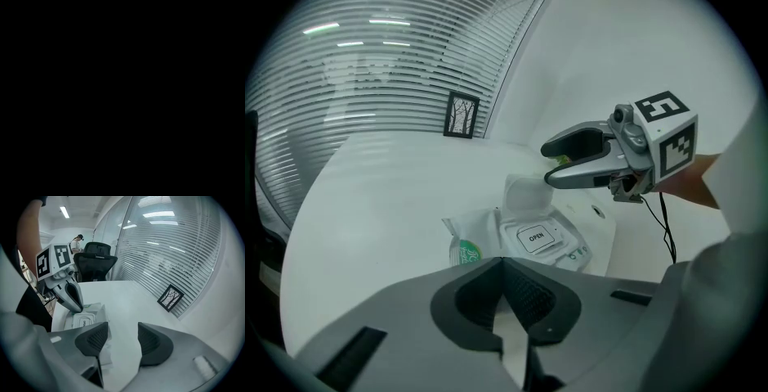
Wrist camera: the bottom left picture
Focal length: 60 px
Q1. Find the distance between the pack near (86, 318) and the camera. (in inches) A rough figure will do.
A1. 6 in

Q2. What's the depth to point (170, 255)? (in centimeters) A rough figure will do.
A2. 31 cm

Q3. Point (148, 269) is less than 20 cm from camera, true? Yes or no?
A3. no

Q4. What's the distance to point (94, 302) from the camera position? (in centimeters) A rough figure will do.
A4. 25 cm

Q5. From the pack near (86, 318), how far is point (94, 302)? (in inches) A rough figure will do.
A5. 4 in

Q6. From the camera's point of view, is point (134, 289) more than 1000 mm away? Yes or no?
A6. no

